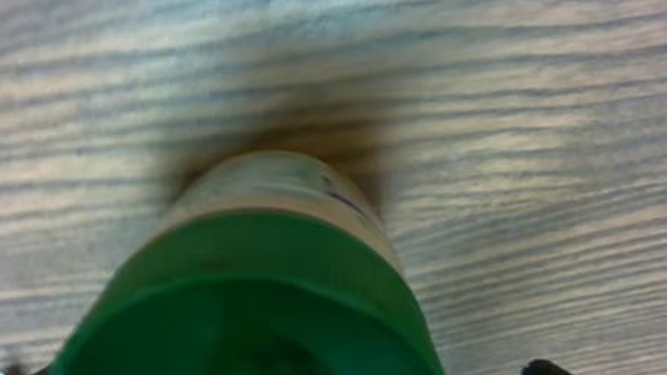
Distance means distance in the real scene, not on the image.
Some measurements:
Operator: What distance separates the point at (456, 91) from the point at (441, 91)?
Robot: That's roughly 0.4 cm.
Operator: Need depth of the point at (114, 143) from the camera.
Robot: That's 13.8 cm.
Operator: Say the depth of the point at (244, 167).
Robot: Approximately 12.3 cm.
